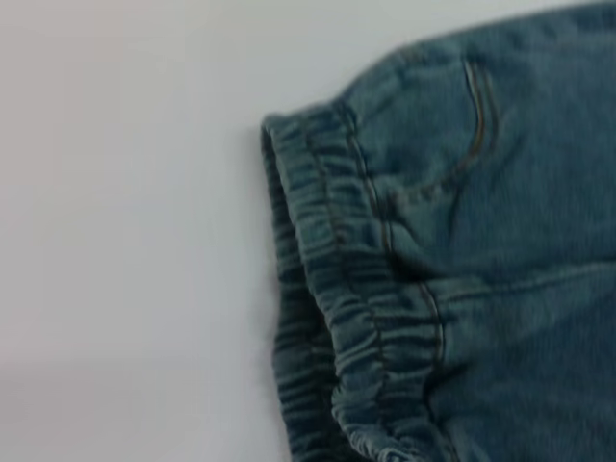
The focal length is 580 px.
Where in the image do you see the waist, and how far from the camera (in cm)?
(337, 318), 25.7 cm

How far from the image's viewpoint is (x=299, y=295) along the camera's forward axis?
277mm

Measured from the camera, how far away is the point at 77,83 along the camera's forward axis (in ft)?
1.13

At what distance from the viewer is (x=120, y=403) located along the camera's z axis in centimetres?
26.0

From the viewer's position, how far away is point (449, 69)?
342 mm

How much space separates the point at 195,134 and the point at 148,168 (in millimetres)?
33

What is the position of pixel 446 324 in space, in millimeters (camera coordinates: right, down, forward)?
(63, 40, 256)

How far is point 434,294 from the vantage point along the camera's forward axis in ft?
0.87

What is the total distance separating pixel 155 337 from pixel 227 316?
0.03 metres

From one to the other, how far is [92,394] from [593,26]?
347 millimetres

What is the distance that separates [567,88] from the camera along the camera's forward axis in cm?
33.5

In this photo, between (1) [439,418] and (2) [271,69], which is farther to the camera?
(2) [271,69]

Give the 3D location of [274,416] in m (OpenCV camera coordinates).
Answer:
(-0.012, 0.080, 0.256)

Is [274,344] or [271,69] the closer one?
[274,344]

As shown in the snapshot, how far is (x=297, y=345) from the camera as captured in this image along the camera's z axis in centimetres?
26.5

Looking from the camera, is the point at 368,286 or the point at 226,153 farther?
the point at 226,153

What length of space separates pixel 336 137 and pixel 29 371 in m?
0.19

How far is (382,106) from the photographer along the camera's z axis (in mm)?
326
